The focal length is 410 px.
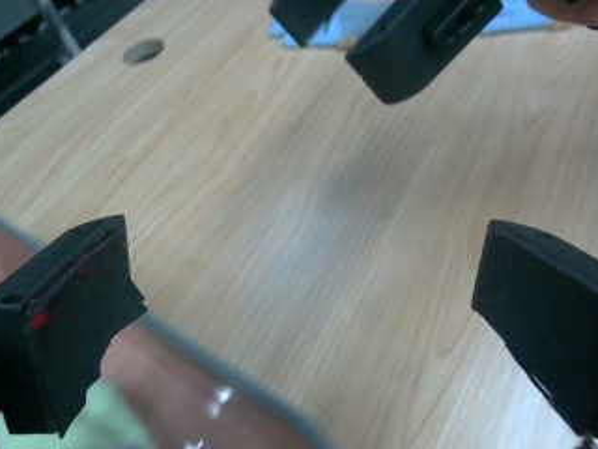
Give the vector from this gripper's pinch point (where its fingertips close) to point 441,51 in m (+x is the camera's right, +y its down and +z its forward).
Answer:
(0.042, -0.058, 0.008)

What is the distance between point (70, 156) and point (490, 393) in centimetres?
36.8

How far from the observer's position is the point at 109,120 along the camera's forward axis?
37.8cm

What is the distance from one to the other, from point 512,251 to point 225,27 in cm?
44.6

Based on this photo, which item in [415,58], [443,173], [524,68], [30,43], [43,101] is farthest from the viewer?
[30,43]

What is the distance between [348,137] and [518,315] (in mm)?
252

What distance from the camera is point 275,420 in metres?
0.209

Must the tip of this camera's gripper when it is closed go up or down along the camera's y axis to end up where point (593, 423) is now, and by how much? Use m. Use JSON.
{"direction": "down", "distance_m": 0.024}

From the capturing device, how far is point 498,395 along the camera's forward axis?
8.12 inches

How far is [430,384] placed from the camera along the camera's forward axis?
212mm

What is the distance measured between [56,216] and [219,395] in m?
0.206

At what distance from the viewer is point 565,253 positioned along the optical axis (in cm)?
8.0

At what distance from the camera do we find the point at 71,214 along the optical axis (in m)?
0.312

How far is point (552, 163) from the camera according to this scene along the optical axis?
0.932 feet

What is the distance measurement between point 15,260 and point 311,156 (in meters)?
0.214

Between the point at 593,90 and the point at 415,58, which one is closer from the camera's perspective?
the point at 415,58

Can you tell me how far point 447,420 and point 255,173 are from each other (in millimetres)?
204

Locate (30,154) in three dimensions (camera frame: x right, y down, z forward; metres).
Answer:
(-0.255, -0.067, 0.364)

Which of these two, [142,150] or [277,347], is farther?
[142,150]

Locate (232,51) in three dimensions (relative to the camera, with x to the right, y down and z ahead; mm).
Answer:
(-70, -180, 418)

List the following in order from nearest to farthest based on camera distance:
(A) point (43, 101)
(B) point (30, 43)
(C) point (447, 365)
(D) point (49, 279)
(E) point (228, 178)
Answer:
(D) point (49, 279) < (C) point (447, 365) < (E) point (228, 178) < (A) point (43, 101) < (B) point (30, 43)

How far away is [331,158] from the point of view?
12.26 inches

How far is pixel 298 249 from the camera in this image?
268mm

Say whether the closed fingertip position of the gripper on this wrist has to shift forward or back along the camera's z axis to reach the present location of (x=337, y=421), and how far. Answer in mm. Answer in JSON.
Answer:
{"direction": "forward", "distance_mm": 92}

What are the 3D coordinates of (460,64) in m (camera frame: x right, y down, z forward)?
(0.136, -0.136, 0.356)

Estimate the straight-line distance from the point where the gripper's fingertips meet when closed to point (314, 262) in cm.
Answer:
14.8

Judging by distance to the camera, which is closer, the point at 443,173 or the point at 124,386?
the point at 124,386
